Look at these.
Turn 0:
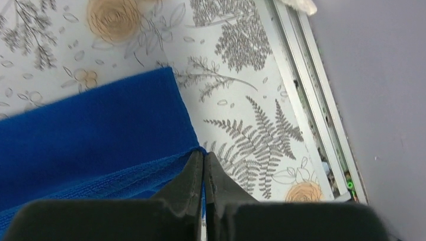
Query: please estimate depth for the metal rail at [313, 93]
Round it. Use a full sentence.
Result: Looking through the camera, the metal rail at [313, 93] is about 10 inches away.
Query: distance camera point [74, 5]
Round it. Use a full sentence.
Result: From the viewpoint of this photo, point [74, 5] is 7 inches away.
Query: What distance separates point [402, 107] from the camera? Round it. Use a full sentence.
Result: The depth of point [402, 107] is 9 inches.
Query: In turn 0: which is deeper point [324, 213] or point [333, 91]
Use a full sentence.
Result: Checking point [324, 213] against point [333, 91], the farther from the camera turns out to be point [333, 91].
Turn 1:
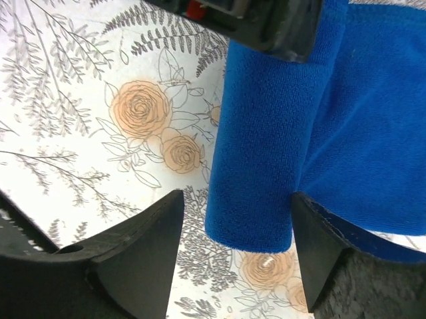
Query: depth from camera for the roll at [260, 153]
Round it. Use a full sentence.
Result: The camera sees the roll at [260, 153] at a depth of 6 inches.
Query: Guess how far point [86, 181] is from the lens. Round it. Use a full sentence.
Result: By my estimate, point [86, 181] is 8 inches from the camera.
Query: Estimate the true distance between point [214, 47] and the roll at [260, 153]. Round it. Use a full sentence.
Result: The direct distance between point [214, 47] and the roll at [260, 153] works out to 3 inches.
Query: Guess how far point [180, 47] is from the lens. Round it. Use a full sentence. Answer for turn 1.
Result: The z-distance from the camera to point [180, 47] is 8 inches.
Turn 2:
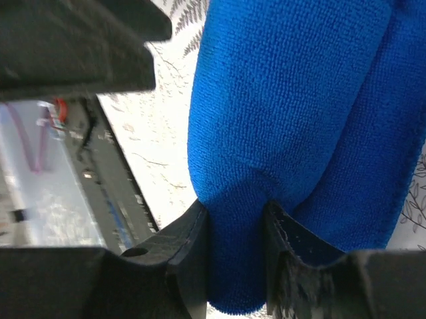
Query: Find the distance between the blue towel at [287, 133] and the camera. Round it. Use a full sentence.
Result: The photo places the blue towel at [287, 133] at a depth of 4 inches.
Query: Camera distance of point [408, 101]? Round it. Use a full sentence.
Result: From where the picture was taken, point [408, 101] is about 4 inches away.
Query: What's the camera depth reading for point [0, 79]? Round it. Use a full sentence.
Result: Point [0, 79] is at a depth of 3 inches.
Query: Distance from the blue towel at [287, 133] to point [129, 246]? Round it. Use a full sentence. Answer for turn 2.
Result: The straight-line distance between point [129, 246] and the blue towel at [287, 133] is 11 inches.
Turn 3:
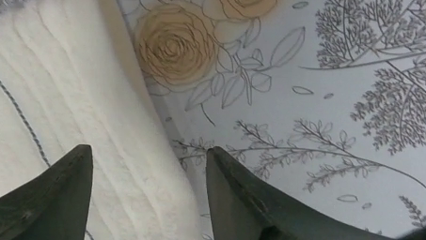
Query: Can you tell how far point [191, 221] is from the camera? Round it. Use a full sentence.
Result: Along the camera's viewing axis, point [191, 221] is 8 inches out.
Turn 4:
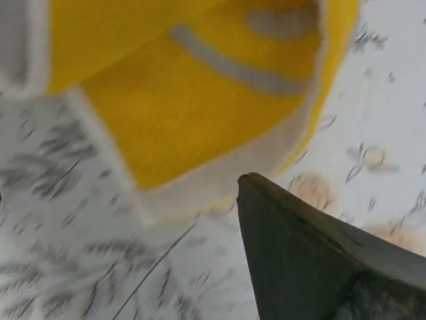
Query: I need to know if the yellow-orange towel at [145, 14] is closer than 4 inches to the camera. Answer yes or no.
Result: no
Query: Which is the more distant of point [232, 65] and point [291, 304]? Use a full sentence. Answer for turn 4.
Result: Comparing point [291, 304] and point [232, 65], the more distant object is point [232, 65].
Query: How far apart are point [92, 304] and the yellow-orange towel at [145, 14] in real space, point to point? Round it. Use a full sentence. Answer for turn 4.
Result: The direct distance between point [92, 304] and the yellow-orange towel at [145, 14] works out to 5 inches.
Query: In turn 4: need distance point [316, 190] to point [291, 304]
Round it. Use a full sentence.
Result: In the real scene, point [316, 190] and point [291, 304] are separated by 4 inches, point to point.
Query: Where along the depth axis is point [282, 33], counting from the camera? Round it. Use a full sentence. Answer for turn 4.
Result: The scene depth at point [282, 33] is 7 inches.
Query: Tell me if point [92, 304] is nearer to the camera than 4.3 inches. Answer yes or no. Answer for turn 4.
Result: no
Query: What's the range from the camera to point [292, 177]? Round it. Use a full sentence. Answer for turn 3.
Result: Measured from the camera, point [292, 177] is 8 inches away.
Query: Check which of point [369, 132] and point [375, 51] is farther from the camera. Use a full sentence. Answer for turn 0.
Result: When point [369, 132] and point [375, 51] are compared by camera distance, the farther is point [369, 132].
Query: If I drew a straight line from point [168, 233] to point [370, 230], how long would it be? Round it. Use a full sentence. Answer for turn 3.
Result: From point [168, 233] to point [370, 230] it is 4 inches.
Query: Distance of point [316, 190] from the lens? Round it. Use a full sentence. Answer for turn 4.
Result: Looking through the camera, point [316, 190] is about 8 inches away.
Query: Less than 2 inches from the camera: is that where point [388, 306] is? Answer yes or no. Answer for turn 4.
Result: no
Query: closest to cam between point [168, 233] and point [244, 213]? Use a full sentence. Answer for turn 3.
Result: Between point [168, 233] and point [244, 213], the one that comes first in depth is point [244, 213].
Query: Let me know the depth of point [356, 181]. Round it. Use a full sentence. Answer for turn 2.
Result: From where the picture was taken, point [356, 181] is about 5 inches away.
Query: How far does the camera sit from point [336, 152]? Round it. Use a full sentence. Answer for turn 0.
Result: The distance between the lens and point [336, 152] is 12 inches.
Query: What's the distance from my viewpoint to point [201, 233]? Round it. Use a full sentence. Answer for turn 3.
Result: The camera is separated from point [201, 233] by 9 inches.
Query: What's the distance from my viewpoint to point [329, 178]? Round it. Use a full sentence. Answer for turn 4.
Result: The distance between the lens and point [329, 178] is 8 inches.
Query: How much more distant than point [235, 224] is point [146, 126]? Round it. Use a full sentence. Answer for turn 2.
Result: The difference in camera distance, point [146, 126] minus point [235, 224], is 6 inches.
